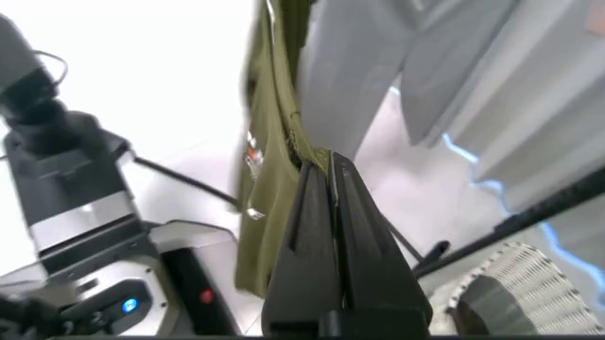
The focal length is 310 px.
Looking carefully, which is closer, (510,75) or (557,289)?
(557,289)

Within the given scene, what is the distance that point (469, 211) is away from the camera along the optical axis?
1.219 m

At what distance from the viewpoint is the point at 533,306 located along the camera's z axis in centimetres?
70.0

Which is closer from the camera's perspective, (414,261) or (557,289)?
(557,289)

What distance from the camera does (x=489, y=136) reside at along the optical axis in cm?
124.2

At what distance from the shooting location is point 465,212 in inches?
47.68

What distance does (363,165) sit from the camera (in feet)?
4.140

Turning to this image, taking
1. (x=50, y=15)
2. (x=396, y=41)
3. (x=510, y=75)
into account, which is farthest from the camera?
(x=50, y=15)

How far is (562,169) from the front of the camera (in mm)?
1023

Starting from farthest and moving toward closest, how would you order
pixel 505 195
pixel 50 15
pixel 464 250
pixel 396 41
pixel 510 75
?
pixel 50 15
pixel 505 195
pixel 510 75
pixel 464 250
pixel 396 41

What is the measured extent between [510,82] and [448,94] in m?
0.566

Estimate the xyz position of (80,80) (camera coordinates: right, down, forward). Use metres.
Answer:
(-0.930, -0.381, 1.298)

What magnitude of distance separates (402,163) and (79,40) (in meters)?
1.577

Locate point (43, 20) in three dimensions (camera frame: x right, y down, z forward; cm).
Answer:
(-122.9, -72.0, 146.2)

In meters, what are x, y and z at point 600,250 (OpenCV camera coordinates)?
(1.065, 0.285, 1.070)

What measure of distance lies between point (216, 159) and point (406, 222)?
2.521 ft

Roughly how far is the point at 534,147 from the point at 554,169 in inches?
3.80

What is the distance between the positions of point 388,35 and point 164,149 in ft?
3.031

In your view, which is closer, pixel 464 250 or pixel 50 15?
pixel 464 250

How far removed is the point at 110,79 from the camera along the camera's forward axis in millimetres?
1327

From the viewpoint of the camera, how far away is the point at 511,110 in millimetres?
1117

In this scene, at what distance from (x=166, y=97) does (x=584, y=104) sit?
149.4cm

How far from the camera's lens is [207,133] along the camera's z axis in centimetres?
125.7
